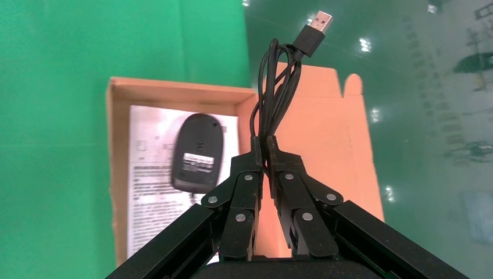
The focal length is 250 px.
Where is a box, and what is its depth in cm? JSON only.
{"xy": [322, 133], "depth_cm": 37.7}
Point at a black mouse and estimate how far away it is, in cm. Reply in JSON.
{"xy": [197, 156], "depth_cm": 31.1}
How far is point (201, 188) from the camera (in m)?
0.309
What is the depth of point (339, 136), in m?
0.394
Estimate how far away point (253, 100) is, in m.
0.333
